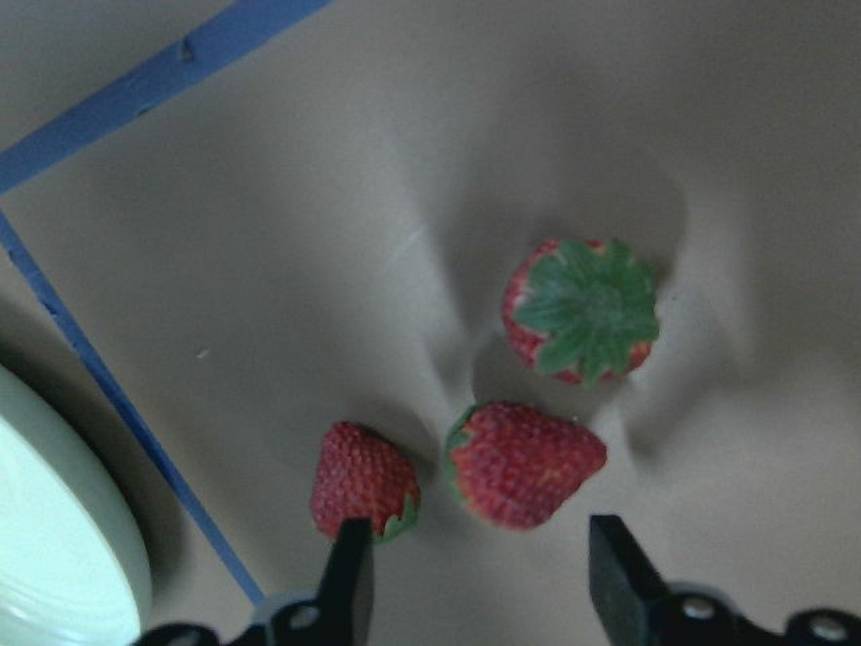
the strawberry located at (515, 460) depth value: 14.5 cm
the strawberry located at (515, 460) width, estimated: 3.2 cm
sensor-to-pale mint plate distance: 27.4 cm
